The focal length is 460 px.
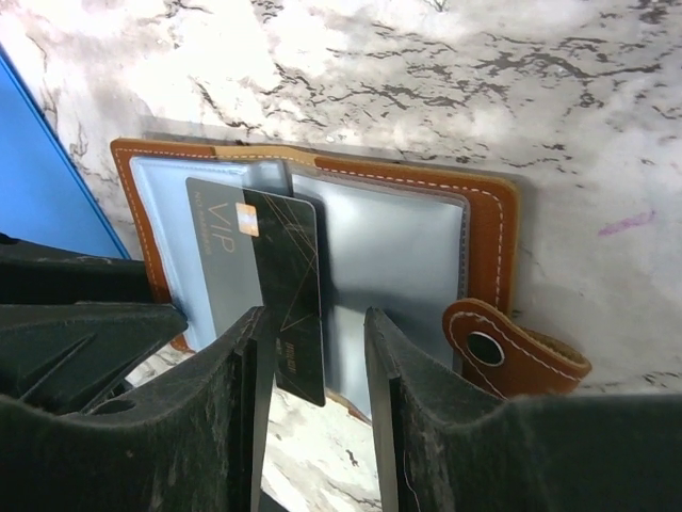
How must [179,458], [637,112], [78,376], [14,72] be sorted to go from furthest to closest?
[14,72], [78,376], [637,112], [179,458]

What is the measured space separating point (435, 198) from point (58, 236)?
0.283 m

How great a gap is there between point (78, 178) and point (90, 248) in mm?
49

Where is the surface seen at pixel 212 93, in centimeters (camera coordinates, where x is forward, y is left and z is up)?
(15.8, 4.4, 5.6)

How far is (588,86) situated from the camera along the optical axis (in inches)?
3.55

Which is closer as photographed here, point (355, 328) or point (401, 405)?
point (401, 405)

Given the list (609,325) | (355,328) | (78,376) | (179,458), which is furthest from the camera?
(78,376)

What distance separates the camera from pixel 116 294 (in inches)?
8.53

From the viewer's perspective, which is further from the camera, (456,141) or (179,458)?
(456,141)

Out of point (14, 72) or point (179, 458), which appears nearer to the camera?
point (179, 458)

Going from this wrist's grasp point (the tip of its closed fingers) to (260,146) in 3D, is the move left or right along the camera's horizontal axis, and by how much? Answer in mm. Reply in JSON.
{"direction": "left", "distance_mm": 19}

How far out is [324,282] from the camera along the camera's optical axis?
0.496 ft

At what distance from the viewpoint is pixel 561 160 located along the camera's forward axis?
99mm

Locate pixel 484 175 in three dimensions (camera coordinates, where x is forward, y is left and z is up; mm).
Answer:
(111, -34, 19)

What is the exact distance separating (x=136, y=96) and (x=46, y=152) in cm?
11.4

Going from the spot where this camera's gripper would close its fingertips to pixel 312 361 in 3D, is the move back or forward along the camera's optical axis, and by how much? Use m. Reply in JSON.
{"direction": "forward", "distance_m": 0.019}

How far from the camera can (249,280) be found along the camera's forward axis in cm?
16.6

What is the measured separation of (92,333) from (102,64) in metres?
0.112

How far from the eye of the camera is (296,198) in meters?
0.139

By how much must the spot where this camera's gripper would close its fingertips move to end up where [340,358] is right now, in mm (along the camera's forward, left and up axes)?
(16, -7, -17)

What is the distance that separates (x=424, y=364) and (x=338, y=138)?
70 mm

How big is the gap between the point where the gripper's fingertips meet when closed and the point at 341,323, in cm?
1.0

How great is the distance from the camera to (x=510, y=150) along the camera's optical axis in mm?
105

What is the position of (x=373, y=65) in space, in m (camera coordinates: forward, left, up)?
(0.117, -0.008, 0.048)

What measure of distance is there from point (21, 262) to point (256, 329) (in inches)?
5.62

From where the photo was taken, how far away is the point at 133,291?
21.7 centimetres

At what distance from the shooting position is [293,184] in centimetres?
14.1
